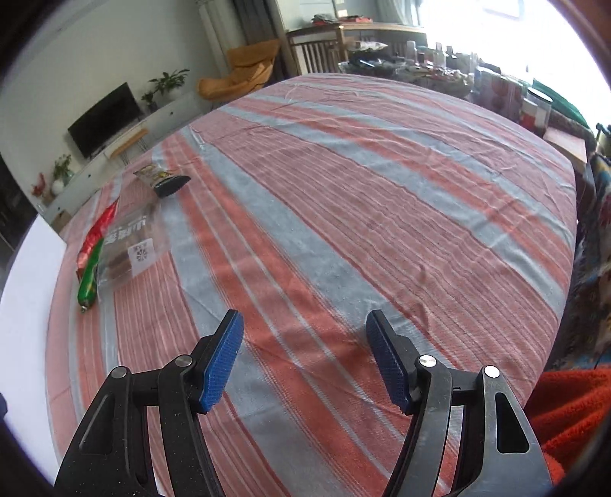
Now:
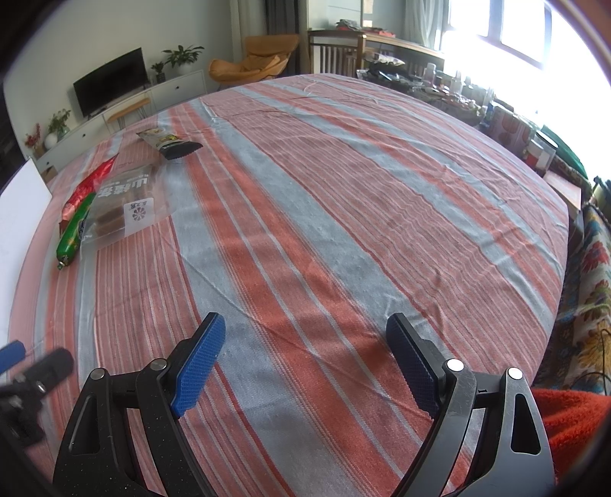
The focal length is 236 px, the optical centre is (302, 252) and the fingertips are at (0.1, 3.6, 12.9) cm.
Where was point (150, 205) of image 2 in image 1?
[150, 246]
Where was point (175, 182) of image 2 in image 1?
[172, 217]
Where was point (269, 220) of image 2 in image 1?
[253, 242]
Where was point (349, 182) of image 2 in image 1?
[328, 188]
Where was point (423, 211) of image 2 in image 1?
[406, 203]
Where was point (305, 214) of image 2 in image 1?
[286, 230]
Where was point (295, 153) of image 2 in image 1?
[276, 168]
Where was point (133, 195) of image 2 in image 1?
[136, 237]
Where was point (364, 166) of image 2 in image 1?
[343, 168]
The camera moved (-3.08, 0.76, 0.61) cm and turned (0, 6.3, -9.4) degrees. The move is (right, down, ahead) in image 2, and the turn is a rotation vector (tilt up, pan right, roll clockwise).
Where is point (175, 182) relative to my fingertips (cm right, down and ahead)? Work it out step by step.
Match in image 1: (172, 217)
Lens distortion: large, but it has little effect on this depth
With the camera's turn undone = (172, 217) rotated by (0, -6.3, 9.4) degrees = (144, 190)
Parallax in x = 144 - 175 = -31 px
Pixels from centre = 144 - 302 = -158 px
Depth = (focal length * move right - pixels from centre * move ahead) / parallax = (236 * (-3.08) - (-158) * 0.61) / (-31) = (-726.88 - (-96.38)) / (-31) = -630.5 / (-31) = 20.3 cm
Right of the camera ≈ -12.6 cm
Down from the camera ≈ -7.1 cm
From the fingertips = (right, down, depth) - fingertips = (-12.6, -7.1, 20.3) - (0.1, 3.6, 12.9) = (-12.7, -10.7, 7.4) cm
Between the fingers? no
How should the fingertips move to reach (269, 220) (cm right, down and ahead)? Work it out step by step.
Match in image 1: (253, 242)
Lens distortion: small
With the camera's turn undone = (253, 242) rotated by (0, -6.3, 9.4) degrees = (228, 231)
Parallax in x = 228 - 269 = -41 px
Pixels from centre = 228 - 302 = -74 px
Depth = (focal length * move right - pixels from centre * move ahead) / parallax = (236 * (-3.08) - (-74) * 0.61) / (-41) = (-726.88 - (-45.14)) / (-41) = -681.74 / (-41) = 16.6 cm
Right of the camera = (x - centre x) * depth / focal length = (269 - 302) * 16.6 / 236 = -2.3 cm
Down from the camera = (y - centre y) * depth / focal length = (220 - 252) * 16.6 / 236 = -2.3 cm
From the fingertips = (right, down, depth) - fingertips = (-2.3, -2.3, 16.6) - (0.1, 3.6, 12.9) = (-2.4, -5.9, 3.7) cm
Between the fingers? no
